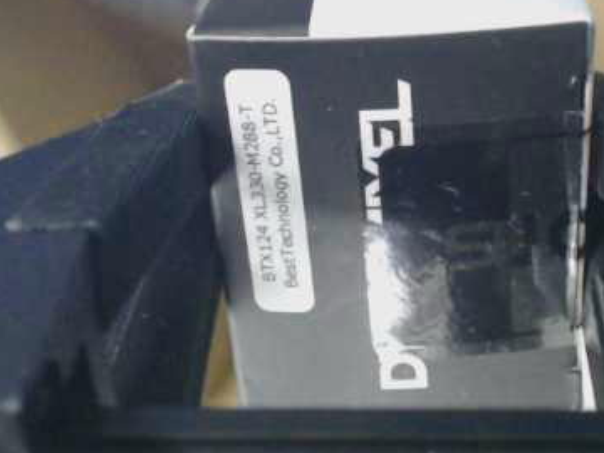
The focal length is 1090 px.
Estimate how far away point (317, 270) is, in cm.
13.4
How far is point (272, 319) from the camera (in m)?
0.138
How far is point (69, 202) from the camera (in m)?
0.097
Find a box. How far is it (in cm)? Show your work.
Location: (391, 56)
Edge pixels: (210, 154), (586, 154)
Size in the image = 586 - 210 = 376 px
Physical size ≈ 4.3 cm
Depth = focal length * physical size / size in the image = 1090 * 4.3 / 376 = 12.5 cm
